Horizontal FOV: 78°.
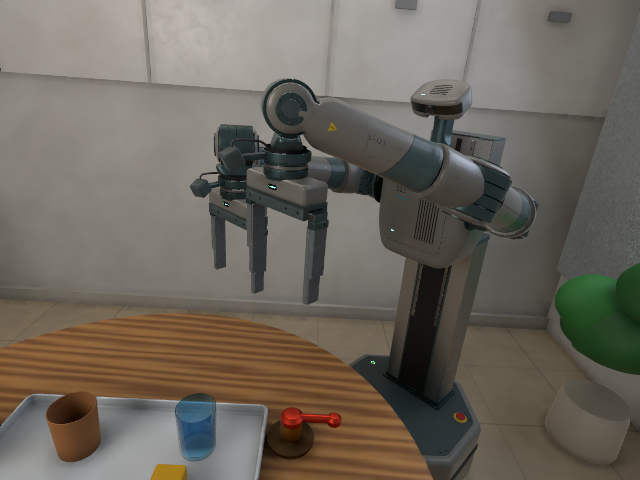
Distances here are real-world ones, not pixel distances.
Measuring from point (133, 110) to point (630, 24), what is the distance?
254.3cm

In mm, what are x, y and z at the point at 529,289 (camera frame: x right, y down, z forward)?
(1334, 315, 2535)

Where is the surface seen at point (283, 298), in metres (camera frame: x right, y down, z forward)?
(-0.233, 0.374, 2.545)

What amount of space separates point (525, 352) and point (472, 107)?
55.92 inches

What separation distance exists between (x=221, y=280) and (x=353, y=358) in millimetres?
952

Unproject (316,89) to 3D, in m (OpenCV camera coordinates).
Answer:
(-0.018, -0.775, 2.050)

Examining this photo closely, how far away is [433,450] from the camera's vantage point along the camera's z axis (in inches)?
52.12

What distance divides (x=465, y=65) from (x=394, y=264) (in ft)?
3.81

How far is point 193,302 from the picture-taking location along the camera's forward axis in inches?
96.34

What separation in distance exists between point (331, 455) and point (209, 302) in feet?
6.03

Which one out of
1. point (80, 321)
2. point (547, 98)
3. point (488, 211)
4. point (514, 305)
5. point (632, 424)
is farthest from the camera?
point (514, 305)

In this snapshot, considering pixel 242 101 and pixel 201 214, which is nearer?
pixel 242 101

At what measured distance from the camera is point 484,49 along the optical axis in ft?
6.52

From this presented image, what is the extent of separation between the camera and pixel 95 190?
227.3 cm

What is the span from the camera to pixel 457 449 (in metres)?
1.34

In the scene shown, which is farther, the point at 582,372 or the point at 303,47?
the point at 582,372

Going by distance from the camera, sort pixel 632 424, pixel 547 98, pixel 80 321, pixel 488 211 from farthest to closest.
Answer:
1. pixel 80 321
2. pixel 547 98
3. pixel 632 424
4. pixel 488 211

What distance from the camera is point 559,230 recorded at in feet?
7.83

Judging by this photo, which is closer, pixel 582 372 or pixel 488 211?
pixel 488 211

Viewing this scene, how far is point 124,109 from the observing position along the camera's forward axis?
211.1 centimetres

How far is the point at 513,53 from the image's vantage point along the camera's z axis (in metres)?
1.99

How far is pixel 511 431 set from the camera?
1755 millimetres

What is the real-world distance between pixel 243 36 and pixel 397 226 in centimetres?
136.1
